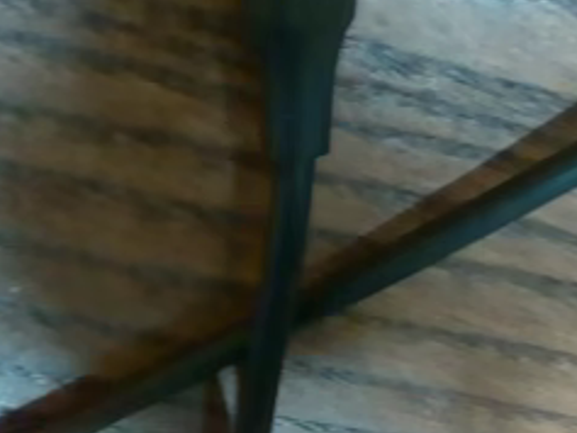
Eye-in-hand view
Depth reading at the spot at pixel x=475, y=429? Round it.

10 cm

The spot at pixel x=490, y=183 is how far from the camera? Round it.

9 cm

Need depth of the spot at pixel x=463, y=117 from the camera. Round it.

8 cm

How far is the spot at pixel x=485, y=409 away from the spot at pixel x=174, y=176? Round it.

5 cm

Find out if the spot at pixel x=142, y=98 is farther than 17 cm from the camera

no

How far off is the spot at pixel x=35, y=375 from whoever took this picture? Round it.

9 cm

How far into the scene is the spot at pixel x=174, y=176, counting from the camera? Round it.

8 cm

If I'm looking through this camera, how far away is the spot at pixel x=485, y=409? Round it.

10 cm

